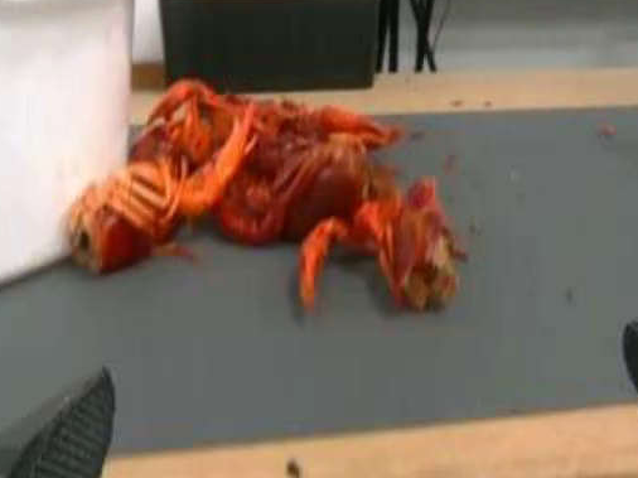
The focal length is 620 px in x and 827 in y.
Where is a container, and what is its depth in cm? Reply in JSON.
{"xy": [236, 39], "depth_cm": 64.0}
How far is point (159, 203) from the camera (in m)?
0.269
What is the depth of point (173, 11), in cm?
62.2
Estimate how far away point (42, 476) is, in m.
0.090
